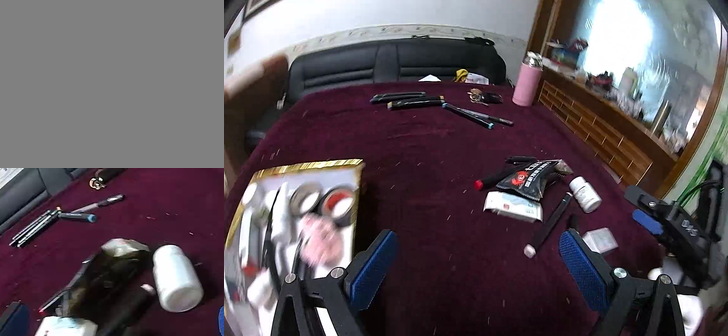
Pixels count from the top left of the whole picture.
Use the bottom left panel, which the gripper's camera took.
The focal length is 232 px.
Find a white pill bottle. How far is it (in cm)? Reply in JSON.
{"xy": [175, 278], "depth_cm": 18.2}
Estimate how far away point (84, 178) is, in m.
0.677
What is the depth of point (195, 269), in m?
0.219
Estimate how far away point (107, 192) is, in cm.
48.9
